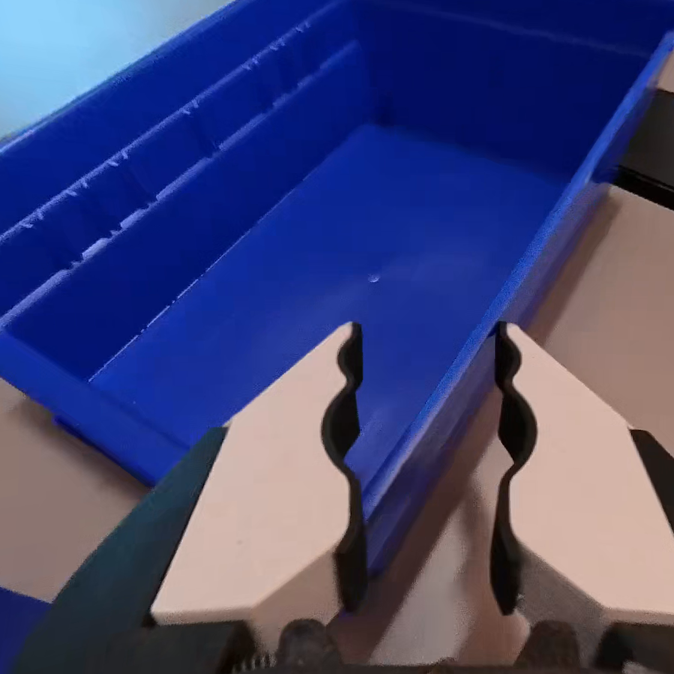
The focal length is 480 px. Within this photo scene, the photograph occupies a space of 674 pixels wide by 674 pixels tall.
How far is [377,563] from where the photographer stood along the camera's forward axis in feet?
0.570

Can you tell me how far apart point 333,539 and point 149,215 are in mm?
241

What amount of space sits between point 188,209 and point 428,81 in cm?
17.3

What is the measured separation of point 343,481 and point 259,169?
0.269m

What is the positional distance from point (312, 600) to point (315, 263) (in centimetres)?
24.4

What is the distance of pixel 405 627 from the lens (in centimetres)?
17.6

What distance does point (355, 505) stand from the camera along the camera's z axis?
0.076m

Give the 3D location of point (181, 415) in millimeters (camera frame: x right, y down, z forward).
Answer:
(-73, 40, 257)

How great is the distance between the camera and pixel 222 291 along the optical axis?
30.1cm

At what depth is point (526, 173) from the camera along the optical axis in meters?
0.307

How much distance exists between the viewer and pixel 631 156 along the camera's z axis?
0.982ft

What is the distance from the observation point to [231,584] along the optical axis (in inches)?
2.63

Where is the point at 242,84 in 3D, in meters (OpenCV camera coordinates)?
(-0.047, -0.136, 0.288)

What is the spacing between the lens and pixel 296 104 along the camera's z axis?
1.038ft

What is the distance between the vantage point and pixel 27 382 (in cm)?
22.1

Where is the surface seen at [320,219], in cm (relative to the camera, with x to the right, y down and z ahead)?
(-0.7, -7.4, 32.1)
